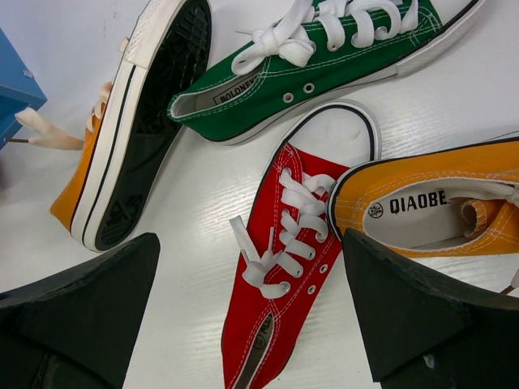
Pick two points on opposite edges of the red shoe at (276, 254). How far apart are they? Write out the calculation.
True size ≈ 23.4 cm
Edges: (223, 365), (351, 102)
Size in the image = √((351 - 223)² + (365 - 102)²) = 292 px
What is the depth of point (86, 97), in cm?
34.7
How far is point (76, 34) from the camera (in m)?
0.350
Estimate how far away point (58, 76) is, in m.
0.357
